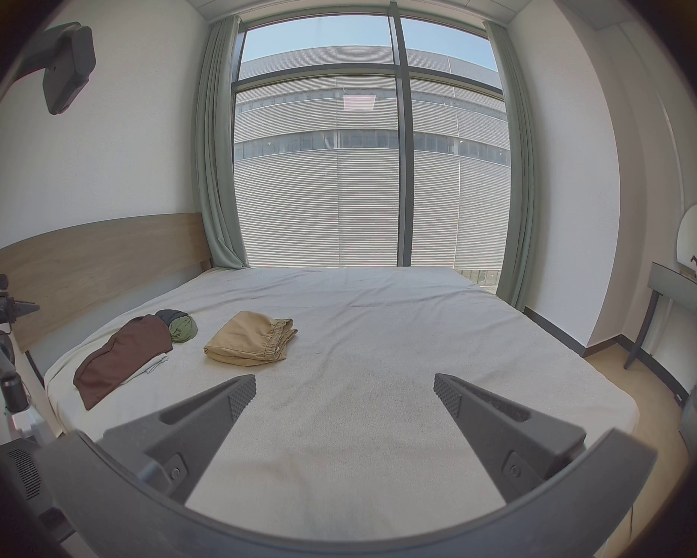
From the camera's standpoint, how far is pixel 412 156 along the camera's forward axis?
4.076 ft

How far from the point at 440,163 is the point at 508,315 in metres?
1.211

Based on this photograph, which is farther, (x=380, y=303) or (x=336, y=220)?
(x=336, y=220)

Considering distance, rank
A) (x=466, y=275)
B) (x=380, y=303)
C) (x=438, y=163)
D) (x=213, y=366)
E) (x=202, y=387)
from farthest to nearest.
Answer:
(x=466, y=275) > (x=438, y=163) > (x=380, y=303) > (x=213, y=366) > (x=202, y=387)

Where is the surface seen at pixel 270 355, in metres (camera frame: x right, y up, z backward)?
(-0.206, -0.202, -0.476)

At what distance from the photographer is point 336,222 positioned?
1507mm

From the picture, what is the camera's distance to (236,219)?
1.351 meters

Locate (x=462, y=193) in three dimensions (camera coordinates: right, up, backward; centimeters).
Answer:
(91.8, 68.3, -135.1)

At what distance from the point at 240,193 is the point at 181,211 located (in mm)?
496

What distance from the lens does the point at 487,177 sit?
4.260 feet

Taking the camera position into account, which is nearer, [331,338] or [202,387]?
[202,387]

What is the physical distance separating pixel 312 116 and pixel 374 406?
1813 millimetres

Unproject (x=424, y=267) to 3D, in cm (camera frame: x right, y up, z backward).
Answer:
(58.4, 8.4, -143.6)

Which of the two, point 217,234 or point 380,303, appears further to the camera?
point 217,234

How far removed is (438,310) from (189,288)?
1.368m

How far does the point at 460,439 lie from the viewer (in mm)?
264

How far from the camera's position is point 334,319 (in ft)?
2.333

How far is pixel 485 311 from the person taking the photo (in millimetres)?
733

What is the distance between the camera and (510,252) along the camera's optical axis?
1.317m

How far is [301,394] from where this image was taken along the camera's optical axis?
0.390 m

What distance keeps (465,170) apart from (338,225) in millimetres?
1132

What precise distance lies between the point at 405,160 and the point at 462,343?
1287 mm

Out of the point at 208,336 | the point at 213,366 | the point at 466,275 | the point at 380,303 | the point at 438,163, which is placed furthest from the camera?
the point at 466,275
